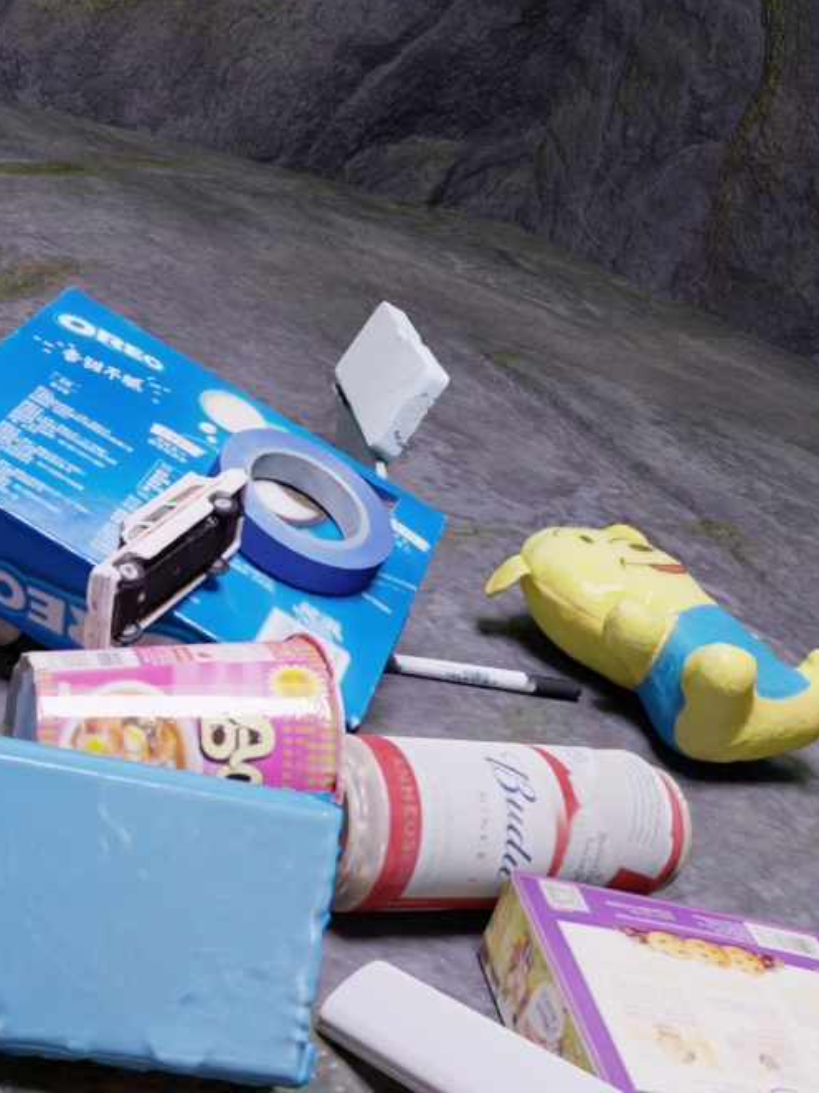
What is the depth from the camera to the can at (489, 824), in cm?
61.4
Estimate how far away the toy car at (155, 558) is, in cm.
61.8
